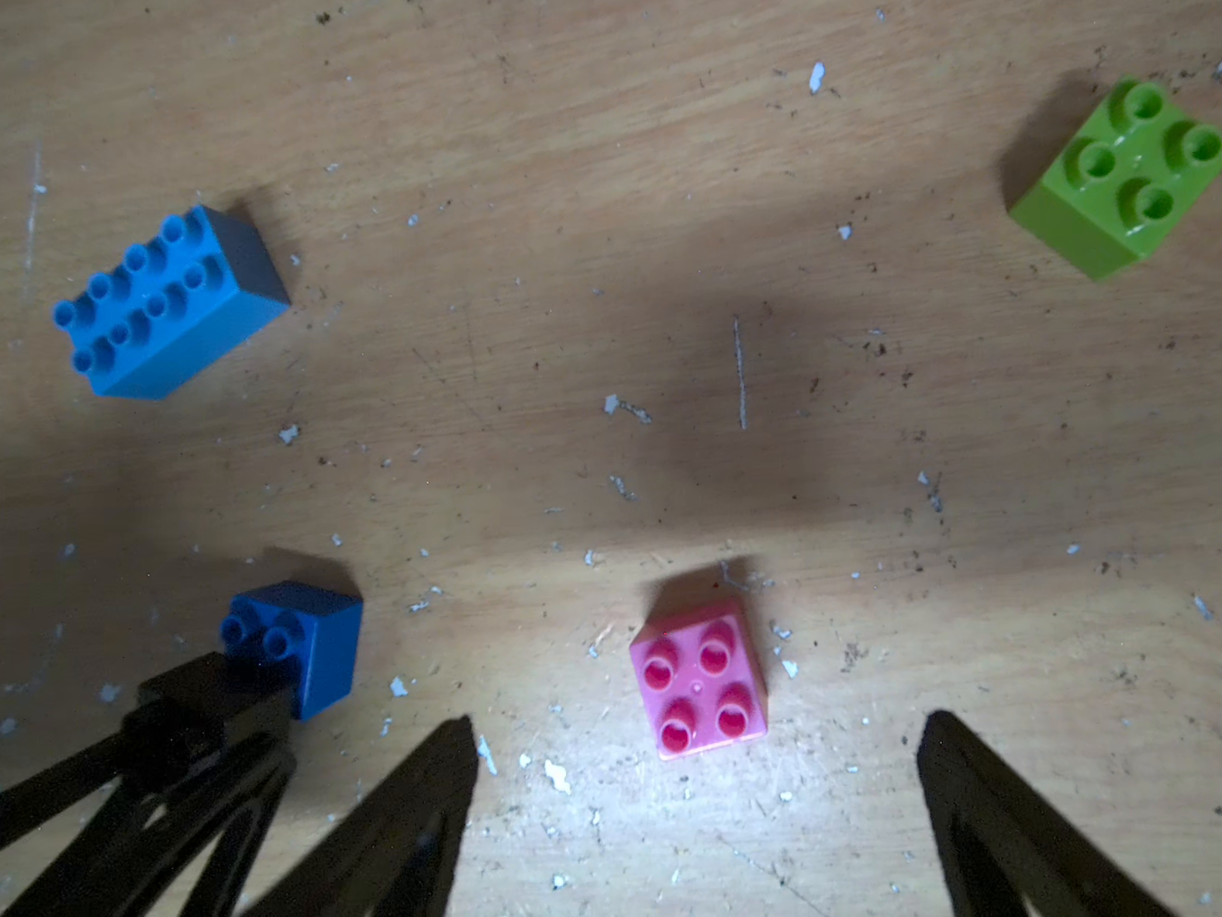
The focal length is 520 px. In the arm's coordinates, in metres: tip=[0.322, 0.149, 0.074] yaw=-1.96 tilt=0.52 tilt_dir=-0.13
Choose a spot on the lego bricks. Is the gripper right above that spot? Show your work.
Lego bricks: pixel (698, 679)
Where the gripper would land: (708, 658)
Gap right in the image ~ -0.003 m
Gap up in the image ~ -0.007 m
Image right, in the arm's axes = (cos(yaw), sin(yaw)) = (cos(-1.96), sin(-1.96)) = (-0.379, -0.925)
Image up, in the arm's axes = (-sin(yaw), cos(yaw)) = (0.925, -0.379)
Move = gap right * image right + gap up * image up = -0.003 * (-0.379, -0.925) + (-0.007) * (0.925, -0.379) = (-0.005, 0.005) m
Goal = tip + move = (0.322, 0.149) + (-0.005, 0.005) = (0.317, 0.154) m
Distance to move = sqrt((-0.005)**2 + 0.005**2) = 0.007 m
Lined up (within 0.02 m)? 0.007 < 0.02, so yes
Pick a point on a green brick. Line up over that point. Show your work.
Green brick: pixel (1122, 176)
Where the gripper would land: (708, 658)
Gap right in the image ~ 0.103 m
Gap up in the image ~ 0.116 m
Image right, in the arm's axes = (cos(yaw), sin(yaw)) = (cos(-1.96), sin(-1.96)) = (-0.379, -0.925)
Image up, in the arm's axes = (-sin(yaw), cos(yaw)) = (0.925, -0.379)
Move = gap right * image right + gap up * image up = 0.103 * (-0.379, -0.925) + 0.116 * (0.925, -0.379) = (0.068, -0.139) m
Goal = tip + move = (0.322, 0.149) + (0.068, -0.139) = (0.390, 0.010) m
Distance to move = sqrt(0.068**2 + (-0.139)**2) = 0.155 m
Lined up to begin with (within 0.02 m)? 0.155 >= 0.02, so no
